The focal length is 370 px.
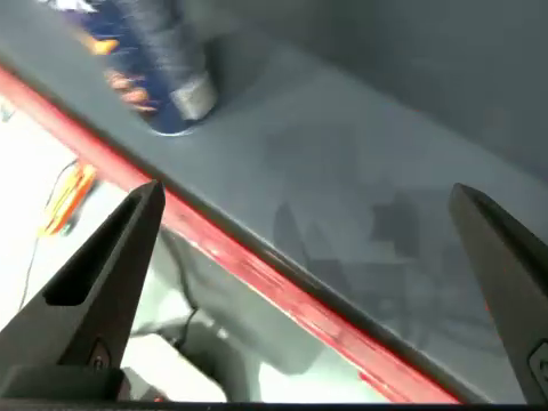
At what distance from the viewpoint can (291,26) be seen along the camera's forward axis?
31.6 centimetres

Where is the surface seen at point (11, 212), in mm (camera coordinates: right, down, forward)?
(-924, 26, 1309)

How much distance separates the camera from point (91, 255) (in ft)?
0.304

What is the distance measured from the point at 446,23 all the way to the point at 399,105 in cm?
9.0

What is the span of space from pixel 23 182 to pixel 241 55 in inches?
53.11

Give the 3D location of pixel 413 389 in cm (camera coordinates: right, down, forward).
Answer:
(9.4, 12.5, 24.7)

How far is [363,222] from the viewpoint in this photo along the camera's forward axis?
0.266 metres

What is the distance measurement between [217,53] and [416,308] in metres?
0.255

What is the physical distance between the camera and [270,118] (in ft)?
0.960

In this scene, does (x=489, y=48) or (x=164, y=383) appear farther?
(x=164, y=383)

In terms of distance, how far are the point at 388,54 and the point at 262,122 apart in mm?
121

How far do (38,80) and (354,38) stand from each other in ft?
0.884

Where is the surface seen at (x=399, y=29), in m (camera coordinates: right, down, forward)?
(0.105, -0.149, 0.308)

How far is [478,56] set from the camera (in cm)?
29.6

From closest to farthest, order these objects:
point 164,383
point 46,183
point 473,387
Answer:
point 473,387
point 164,383
point 46,183

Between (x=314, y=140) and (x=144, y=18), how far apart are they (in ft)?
0.477

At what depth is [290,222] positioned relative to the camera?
0.269m

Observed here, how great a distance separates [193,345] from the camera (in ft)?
3.156

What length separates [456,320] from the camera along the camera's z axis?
0.798 feet

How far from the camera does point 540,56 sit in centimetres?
29.3

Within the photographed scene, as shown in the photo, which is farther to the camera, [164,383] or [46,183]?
[46,183]

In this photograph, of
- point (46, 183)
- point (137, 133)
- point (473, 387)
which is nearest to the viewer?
point (473, 387)
